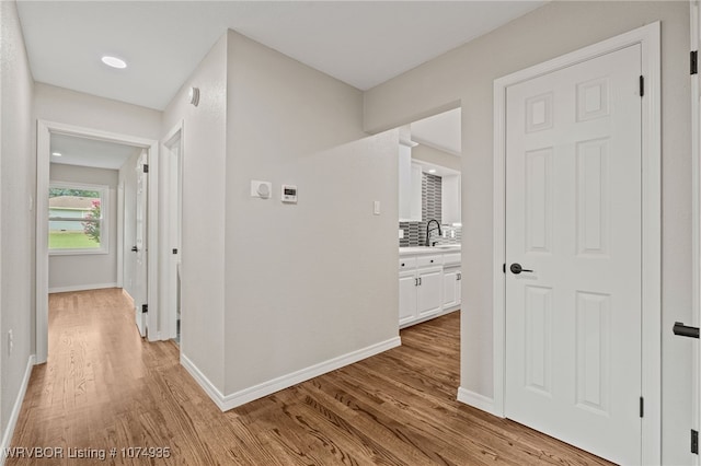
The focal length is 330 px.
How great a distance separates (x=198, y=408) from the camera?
7.04ft

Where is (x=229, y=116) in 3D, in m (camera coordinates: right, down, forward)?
(-0.81, -0.78, 2.18)

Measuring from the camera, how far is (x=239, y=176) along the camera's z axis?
2225 mm

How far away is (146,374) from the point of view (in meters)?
2.65

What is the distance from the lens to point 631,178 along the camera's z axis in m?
1.59

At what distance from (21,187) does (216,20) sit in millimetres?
1795

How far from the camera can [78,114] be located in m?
3.07

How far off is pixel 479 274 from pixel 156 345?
321 cm

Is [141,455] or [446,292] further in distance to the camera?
[446,292]

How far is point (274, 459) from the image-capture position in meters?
1.67

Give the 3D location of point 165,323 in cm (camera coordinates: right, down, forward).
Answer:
(-197, 96, 347)

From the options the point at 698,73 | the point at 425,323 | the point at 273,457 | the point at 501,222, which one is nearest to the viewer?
the point at 698,73

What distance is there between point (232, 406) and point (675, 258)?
2563mm

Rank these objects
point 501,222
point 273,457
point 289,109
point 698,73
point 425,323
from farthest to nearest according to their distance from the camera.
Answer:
1. point 425,323
2. point 289,109
3. point 501,222
4. point 273,457
5. point 698,73

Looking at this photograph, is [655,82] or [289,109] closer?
[655,82]

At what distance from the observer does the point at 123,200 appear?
21.0 ft

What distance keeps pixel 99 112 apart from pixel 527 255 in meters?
3.95

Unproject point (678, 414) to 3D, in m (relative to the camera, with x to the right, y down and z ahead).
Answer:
(1.46, 0.81, 1.45)

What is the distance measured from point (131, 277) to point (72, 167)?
2908 millimetres

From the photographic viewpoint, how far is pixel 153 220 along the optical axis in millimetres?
3471

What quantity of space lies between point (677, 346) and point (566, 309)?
0.44 metres

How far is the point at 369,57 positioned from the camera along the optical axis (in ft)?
8.28

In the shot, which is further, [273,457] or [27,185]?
[27,185]
